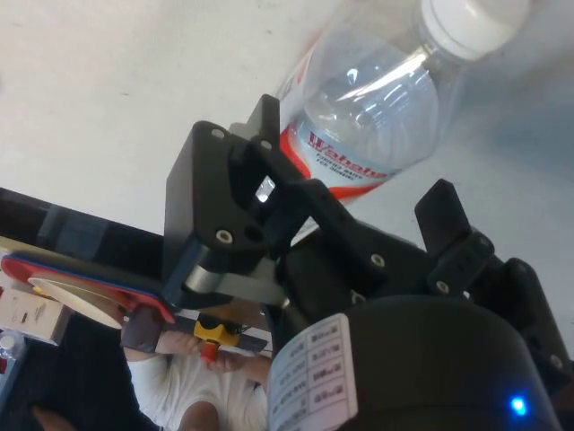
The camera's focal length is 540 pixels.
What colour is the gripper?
The gripper is black.
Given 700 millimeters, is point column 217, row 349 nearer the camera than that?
No.
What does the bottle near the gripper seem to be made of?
Clear plastic
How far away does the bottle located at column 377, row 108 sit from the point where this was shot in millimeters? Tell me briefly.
Maybe 219 millimeters.
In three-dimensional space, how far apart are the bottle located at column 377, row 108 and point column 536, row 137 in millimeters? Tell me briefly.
Close to 115 millimeters.
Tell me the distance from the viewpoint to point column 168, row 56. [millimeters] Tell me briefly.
Estimated at 300 millimeters.
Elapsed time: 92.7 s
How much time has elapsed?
The elapsed time is 92.7 s.
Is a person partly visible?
Yes, part of a person can be seen near the bottom of the photo.
